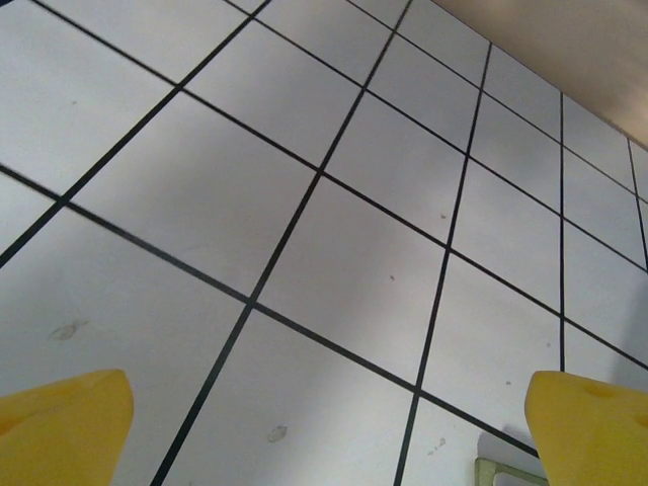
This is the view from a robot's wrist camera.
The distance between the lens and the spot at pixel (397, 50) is 35.6 cm.
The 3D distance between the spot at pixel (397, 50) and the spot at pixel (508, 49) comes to 18.6 cm.
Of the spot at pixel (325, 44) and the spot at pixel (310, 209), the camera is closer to the spot at pixel (310, 209).
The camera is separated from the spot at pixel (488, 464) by 20.8 cm.
